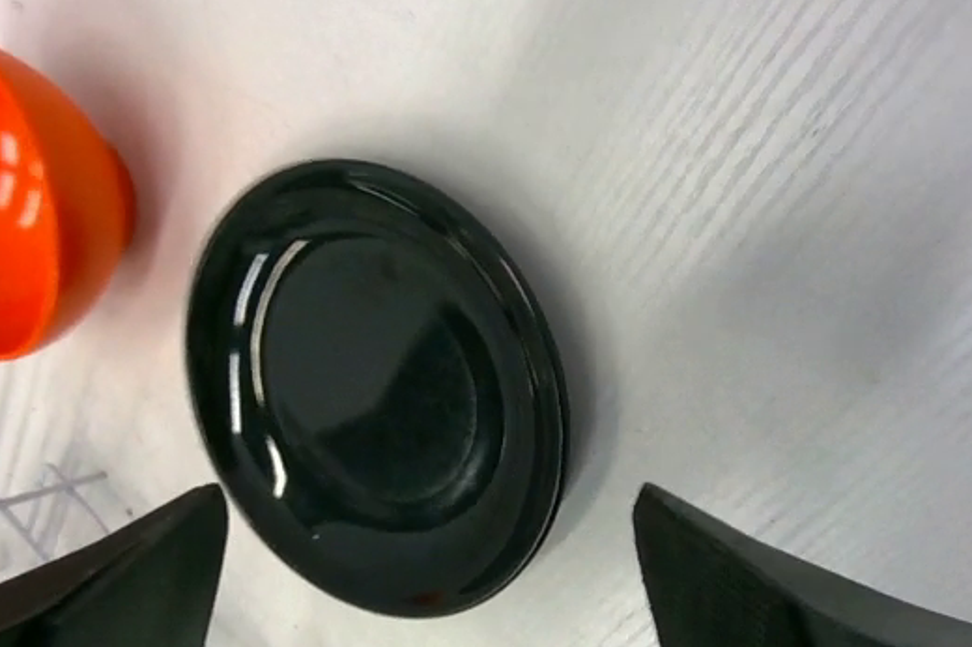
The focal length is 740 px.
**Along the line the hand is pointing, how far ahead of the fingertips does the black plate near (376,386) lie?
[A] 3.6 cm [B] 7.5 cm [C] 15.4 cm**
B

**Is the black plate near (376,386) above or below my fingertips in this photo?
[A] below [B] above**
B

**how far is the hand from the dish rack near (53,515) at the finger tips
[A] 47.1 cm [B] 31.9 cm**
B

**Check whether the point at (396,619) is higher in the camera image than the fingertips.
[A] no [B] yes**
A

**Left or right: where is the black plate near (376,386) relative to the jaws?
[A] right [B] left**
B

